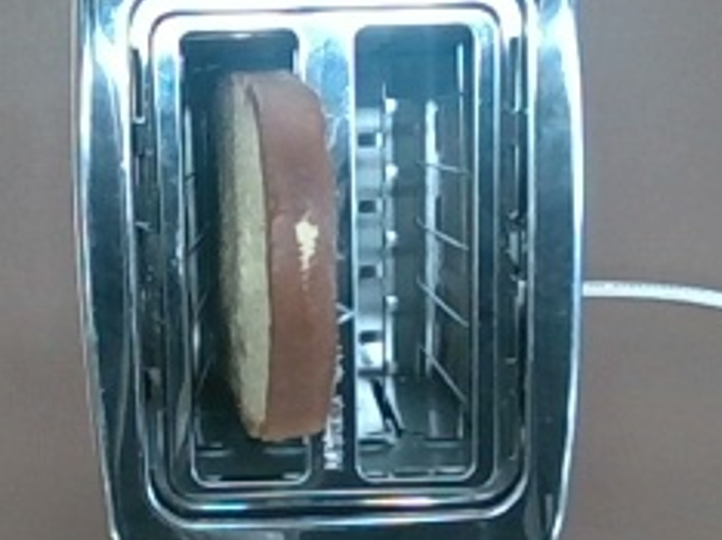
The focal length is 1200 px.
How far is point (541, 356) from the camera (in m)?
0.376
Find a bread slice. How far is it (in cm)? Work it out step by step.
Location: (279, 177)
Edges: (274, 72), (282, 436)
Size in the image = sqrt((282 - 274)^2 + (436 - 72)^2) = 364 px
Physical size: about 10.1 cm
Depth = focal length * physical size / size in the image = 1200 * 10.1 / 364 = 33.3 cm
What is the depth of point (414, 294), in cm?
43.1
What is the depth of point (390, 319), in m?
0.421
